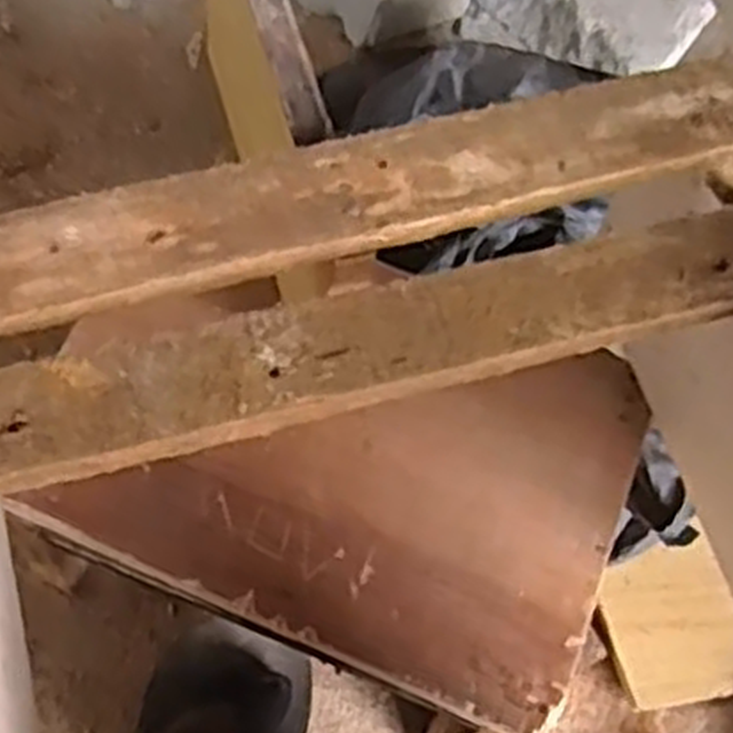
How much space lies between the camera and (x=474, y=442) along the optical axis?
23.12 inches

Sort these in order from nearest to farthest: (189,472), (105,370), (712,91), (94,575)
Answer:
(105,370) < (712,91) < (189,472) < (94,575)

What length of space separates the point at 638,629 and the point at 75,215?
515 millimetres

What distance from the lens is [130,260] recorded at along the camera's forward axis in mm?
431

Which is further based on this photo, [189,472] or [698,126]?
[189,472]

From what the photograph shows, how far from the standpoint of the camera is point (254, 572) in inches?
21.66

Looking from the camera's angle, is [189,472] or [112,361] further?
[189,472]

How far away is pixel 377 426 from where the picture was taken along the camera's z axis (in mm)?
591

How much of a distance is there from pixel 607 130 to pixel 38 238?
0.825ft

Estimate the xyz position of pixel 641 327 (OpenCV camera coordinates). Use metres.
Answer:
(0.109, -0.015, 0.443)

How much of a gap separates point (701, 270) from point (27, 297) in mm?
274

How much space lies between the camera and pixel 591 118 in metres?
0.488

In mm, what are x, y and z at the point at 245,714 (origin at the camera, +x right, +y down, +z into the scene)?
(-75, 215, 645)

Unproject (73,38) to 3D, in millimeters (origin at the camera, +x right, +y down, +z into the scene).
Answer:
(-261, -292, 933)

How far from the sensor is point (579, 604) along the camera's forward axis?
563 millimetres

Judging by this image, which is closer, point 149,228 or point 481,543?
point 149,228

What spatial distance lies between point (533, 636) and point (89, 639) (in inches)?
12.95

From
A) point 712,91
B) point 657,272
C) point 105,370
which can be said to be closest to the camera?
point 105,370

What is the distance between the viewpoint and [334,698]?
28.91 inches

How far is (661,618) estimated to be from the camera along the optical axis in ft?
2.521

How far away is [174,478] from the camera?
0.561 metres

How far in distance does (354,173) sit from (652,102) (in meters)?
0.140

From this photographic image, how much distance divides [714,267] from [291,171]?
0.178m
